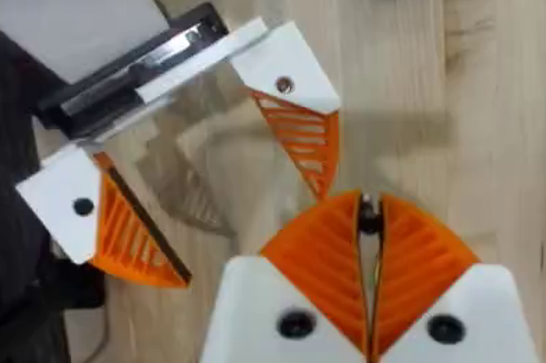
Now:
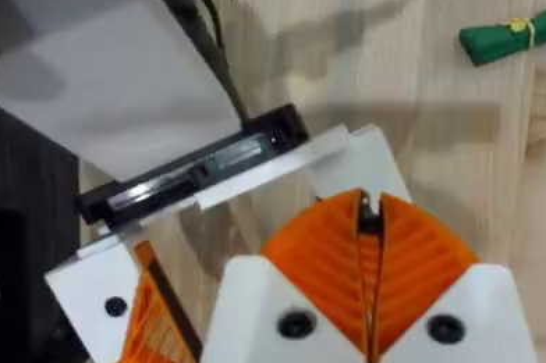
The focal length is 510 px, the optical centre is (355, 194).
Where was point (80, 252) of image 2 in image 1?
[43, 162]
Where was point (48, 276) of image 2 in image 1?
[17, 186]
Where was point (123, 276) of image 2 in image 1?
[86, 179]
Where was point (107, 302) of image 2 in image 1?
[75, 203]
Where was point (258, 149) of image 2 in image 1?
[187, 44]
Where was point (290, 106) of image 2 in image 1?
[209, 2]
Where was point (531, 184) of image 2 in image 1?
[454, 94]
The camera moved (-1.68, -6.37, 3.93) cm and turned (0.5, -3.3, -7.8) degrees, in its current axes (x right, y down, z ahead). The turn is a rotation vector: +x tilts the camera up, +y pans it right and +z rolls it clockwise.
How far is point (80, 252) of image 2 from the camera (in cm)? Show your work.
Match in image 1: (43, 162)
Lens distortion: small
With the camera's turn undone = (43, 162) rotated by (-0.5, 3.3, 7.8) degrees = (89, 129)
Shift in y = 129 - 252 = -123 px
Pixels from centre = 129 - 194 = -65 px
Depth = (focal length · move down - pixels from centre · move ahead) / shift = (510 · (-6.37) - (-65) · 3.93) / (-123) = (-3248.7 - (-255.45)) / (-123) = -2993.25 / (-123) = 24.3 cm
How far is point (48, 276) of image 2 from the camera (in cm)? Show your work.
Match in image 1: (17, 186)
Lens distortion: small
With the camera's turn undone = (17, 186) rotated by (-0.5, 3.3, 7.8) degrees = (62, 148)
Shift in y = 148 - 276 = -128 px
Pixels from centre = 148 - 194 = -46 px
Depth = (focal length · move down - pixels from centre · move ahead) / shift = (510 · (-6.37) - (-46) · 3.93) / (-128) = (-3248.7 - (-180.78)) / (-128) = -3067.92 / (-128) = 24.0 cm
